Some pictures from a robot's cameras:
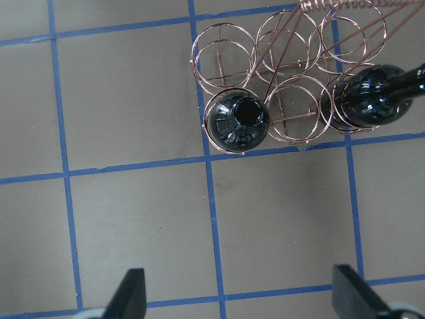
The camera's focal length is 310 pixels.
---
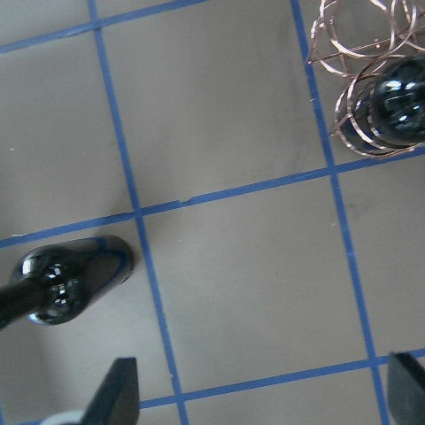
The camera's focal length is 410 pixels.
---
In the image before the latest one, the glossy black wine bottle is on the right.
